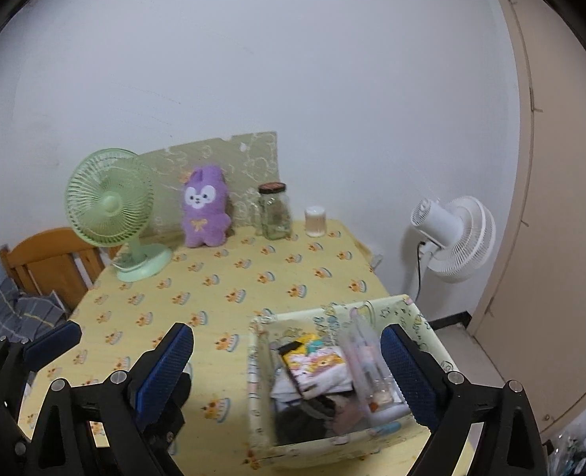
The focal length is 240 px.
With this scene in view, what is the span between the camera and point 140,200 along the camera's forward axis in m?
0.445

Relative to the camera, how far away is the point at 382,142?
0.684 metres

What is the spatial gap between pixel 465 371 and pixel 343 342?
1181mm

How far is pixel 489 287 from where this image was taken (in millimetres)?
947

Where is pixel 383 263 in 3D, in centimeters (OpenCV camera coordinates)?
(34.5, 9.4, 88.0)

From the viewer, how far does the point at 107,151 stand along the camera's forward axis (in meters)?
0.358

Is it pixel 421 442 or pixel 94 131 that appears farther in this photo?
pixel 94 131

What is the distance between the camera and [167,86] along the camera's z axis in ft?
1.741

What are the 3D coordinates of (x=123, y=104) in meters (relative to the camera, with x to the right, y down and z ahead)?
(-0.501, -0.421, 0.521)

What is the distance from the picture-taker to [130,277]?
0.506 meters

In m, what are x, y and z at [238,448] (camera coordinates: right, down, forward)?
(-0.060, 0.235, 0.193)

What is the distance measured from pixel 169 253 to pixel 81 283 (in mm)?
584

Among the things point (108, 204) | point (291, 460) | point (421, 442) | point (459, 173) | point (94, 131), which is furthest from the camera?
point (459, 173)

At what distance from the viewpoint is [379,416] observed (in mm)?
155

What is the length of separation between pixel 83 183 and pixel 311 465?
582 mm

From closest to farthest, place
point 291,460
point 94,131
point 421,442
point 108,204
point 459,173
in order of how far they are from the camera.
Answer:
point 291,460
point 421,442
point 108,204
point 94,131
point 459,173

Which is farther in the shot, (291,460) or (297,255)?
(297,255)

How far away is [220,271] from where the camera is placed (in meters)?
0.529

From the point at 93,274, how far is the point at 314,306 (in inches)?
34.22

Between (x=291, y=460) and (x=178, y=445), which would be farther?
(x=178, y=445)

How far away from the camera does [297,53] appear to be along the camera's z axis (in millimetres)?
543

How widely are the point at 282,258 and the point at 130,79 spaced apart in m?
0.705

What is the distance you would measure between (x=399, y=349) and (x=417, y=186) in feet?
2.652
